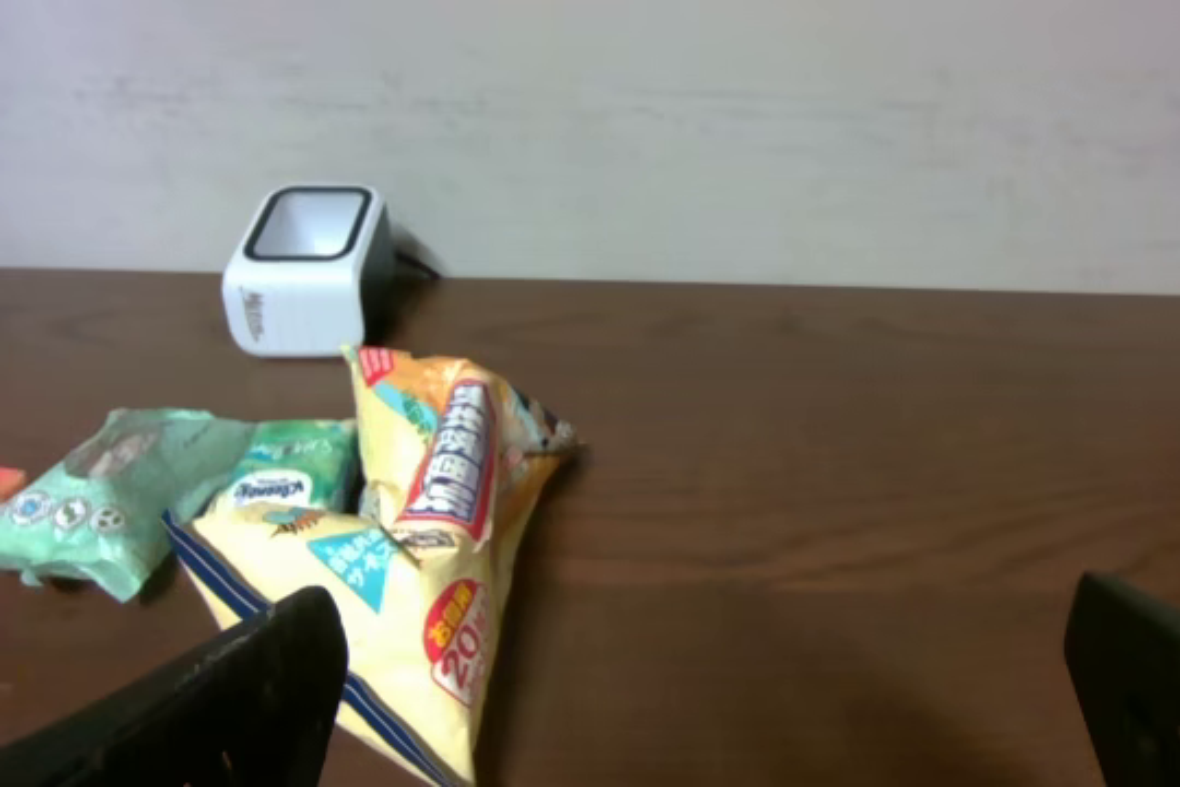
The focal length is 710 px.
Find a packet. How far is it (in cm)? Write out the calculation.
Position in the image: (79, 523)
Edges: (47, 576), (180, 411)
Size in pixels = √((180 − 47)² + (576 − 411)²) = 212 px
Actual size ≈ 9.2 cm
Depth = focal length × actual size ÷ size in pixels = 710 × 9.2 ÷ 212 = 30.8 cm
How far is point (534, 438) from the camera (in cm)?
33.7
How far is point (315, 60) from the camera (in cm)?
51.4
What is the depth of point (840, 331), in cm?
53.3
